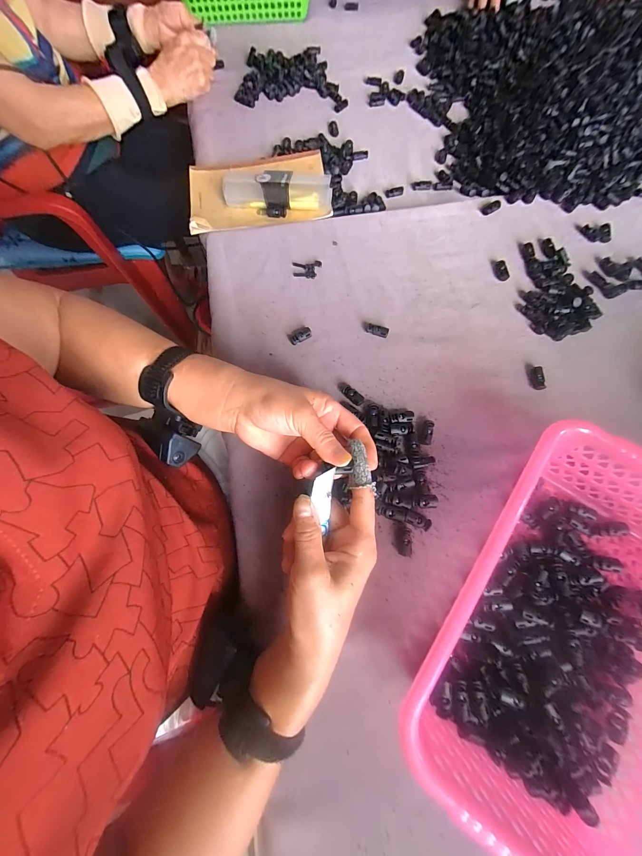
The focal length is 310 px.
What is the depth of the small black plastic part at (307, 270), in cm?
42.7
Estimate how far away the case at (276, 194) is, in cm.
45.6
